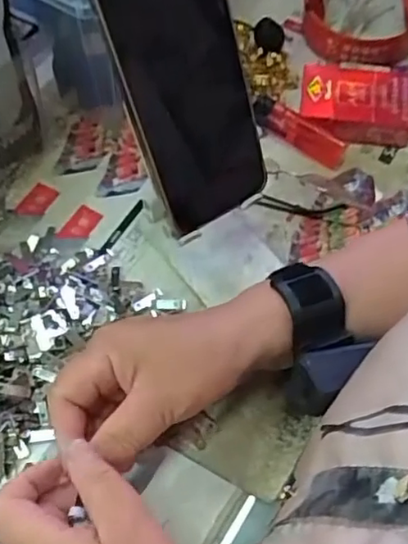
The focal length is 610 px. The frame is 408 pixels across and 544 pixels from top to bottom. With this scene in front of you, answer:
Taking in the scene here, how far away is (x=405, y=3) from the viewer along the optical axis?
55.9 cm

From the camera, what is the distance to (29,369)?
0.381m

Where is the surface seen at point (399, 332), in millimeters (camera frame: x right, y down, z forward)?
(99, 31, 303)

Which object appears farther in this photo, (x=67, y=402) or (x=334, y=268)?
(x=334, y=268)

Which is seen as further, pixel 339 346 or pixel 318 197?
pixel 318 197

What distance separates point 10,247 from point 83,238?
52 millimetres

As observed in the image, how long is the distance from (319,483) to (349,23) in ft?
1.356

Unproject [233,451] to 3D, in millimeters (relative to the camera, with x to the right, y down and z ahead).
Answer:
(19, 114, 374)

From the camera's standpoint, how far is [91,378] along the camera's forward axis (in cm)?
31.8

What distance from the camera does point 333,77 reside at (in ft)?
1.677

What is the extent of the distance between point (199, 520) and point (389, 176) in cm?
30.1

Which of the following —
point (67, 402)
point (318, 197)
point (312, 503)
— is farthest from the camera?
point (318, 197)

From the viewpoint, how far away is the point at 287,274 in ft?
1.184

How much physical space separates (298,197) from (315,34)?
163 mm

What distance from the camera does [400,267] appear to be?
361 millimetres

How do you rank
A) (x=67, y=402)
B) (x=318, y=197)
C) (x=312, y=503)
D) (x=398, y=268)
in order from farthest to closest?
(x=318, y=197) > (x=398, y=268) > (x=67, y=402) > (x=312, y=503)

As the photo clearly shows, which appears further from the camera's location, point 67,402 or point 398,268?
point 398,268

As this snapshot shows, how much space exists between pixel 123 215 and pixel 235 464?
207 mm

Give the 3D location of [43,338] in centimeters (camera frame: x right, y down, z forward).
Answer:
(-10.2, 4.4, 38.9)

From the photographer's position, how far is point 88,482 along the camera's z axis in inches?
11.11

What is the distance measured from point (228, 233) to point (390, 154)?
15.3 cm

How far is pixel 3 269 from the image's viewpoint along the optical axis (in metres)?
0.426

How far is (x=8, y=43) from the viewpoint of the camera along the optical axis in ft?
1.394
